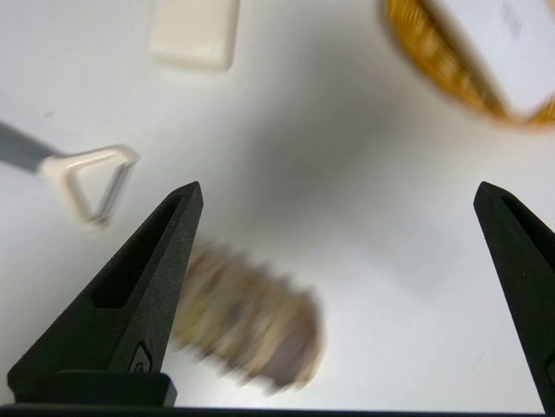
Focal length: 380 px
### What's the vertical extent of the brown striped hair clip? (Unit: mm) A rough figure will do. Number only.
45

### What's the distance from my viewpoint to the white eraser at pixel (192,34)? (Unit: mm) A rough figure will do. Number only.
282

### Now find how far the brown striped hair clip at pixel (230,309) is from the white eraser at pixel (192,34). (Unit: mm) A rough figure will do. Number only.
205

